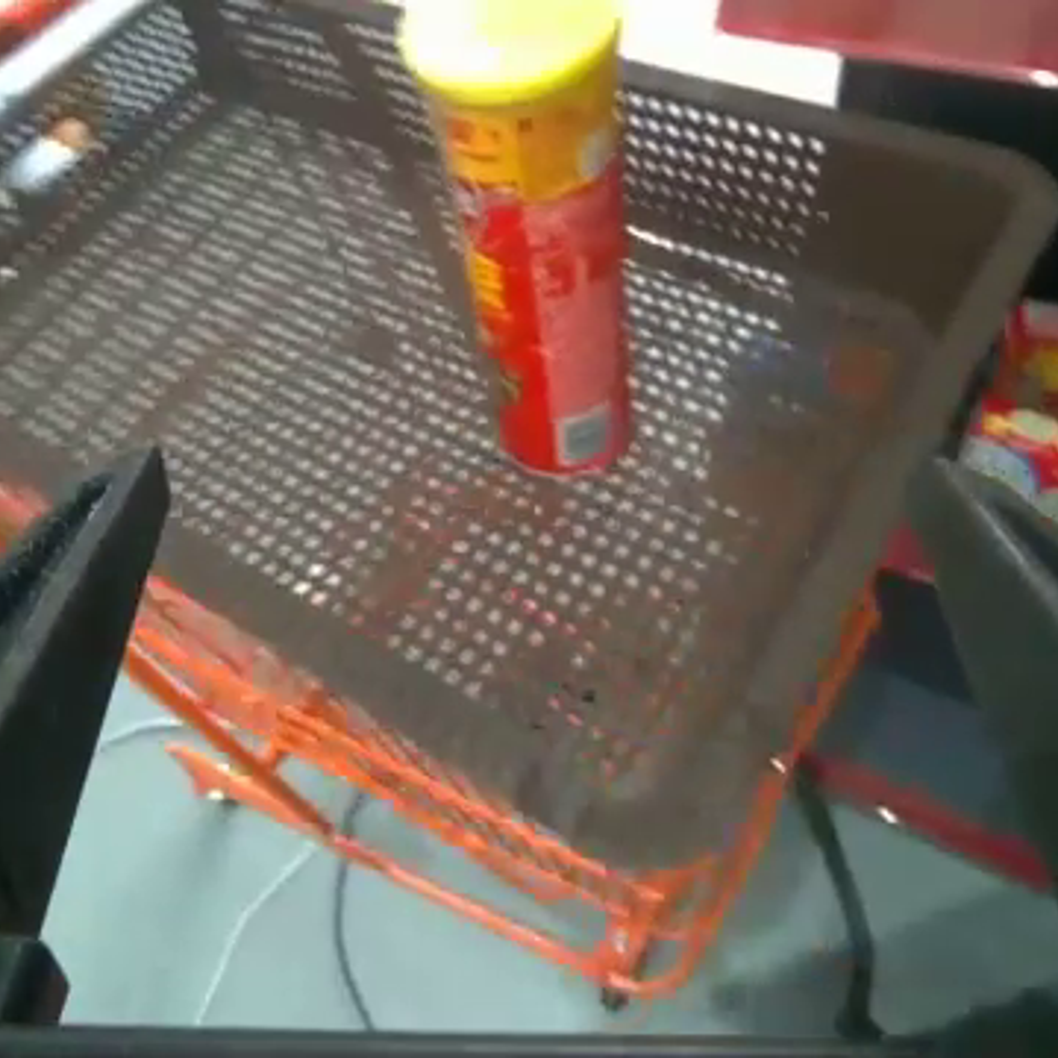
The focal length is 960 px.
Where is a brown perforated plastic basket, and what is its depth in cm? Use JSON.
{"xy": [201, 304], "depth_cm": 56.2}
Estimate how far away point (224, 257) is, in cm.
57.3
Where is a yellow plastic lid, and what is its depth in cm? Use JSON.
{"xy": [495, 54], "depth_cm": 30.1}
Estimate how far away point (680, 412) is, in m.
0.48
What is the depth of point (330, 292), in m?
0.55
